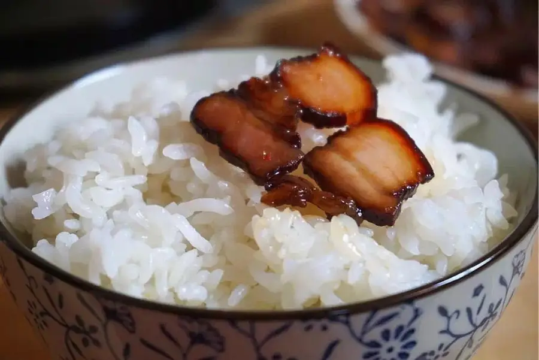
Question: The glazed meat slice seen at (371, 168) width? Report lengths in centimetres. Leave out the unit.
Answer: 2.8

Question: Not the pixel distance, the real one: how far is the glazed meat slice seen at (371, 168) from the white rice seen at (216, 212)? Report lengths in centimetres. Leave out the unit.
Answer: 3.4

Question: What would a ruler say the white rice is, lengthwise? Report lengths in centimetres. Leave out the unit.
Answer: 10.8

